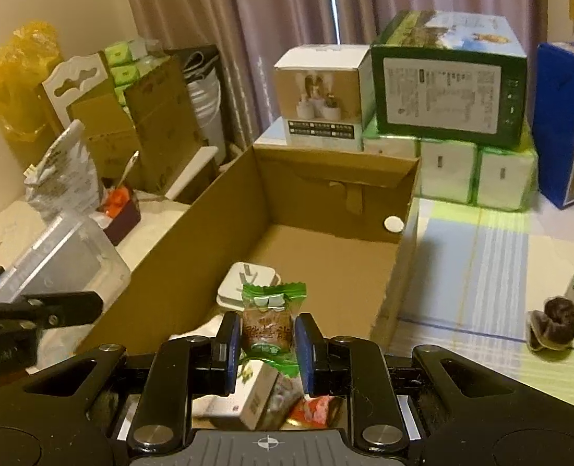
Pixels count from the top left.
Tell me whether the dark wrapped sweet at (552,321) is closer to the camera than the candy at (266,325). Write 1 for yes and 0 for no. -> 0
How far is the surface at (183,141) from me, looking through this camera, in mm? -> around 1439 millimetres
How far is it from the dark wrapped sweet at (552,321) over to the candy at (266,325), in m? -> around 0.334 metres
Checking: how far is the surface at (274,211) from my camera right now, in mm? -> around 545 millimetres
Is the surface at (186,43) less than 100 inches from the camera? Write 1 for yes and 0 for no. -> 1
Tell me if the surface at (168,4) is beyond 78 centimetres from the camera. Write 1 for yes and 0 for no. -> 1
